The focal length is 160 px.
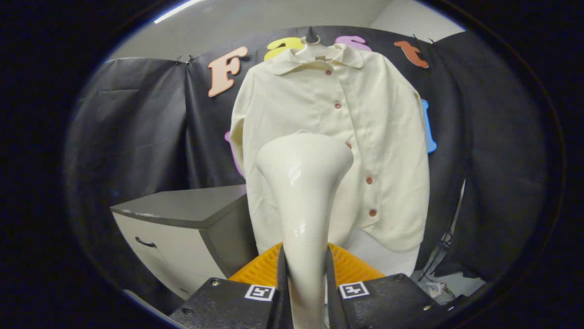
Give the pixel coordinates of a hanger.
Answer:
(312, 44)

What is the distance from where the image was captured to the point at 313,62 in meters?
0.302

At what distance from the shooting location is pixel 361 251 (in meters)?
0.272

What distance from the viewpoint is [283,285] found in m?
0.071

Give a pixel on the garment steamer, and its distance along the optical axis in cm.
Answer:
(304,198), 12.7 cm

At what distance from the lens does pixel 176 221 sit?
0.192 metres

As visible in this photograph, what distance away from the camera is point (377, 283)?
54 millimetres

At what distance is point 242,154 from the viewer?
34.8 centimetres

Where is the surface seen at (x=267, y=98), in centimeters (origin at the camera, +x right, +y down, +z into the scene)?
(-5.7, -16.5, 33.2)

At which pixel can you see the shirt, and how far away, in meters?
[354, 122], 0.298 meters

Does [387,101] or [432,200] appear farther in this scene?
[432,200]

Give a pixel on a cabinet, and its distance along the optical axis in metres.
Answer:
(183, 224), 0.190 metres

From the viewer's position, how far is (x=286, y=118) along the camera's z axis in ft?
1.051

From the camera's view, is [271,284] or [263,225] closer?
[271,284]

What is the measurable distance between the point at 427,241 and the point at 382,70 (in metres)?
0.957

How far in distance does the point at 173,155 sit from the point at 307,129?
2.217ft

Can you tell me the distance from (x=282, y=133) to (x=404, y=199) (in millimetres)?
291

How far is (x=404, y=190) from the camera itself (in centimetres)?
27.2

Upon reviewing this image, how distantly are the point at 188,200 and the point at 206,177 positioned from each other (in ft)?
1.461

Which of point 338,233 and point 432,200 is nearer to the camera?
point 338,233

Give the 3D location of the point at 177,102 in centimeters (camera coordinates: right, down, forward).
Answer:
(-61.4, -38.9, 65.5)
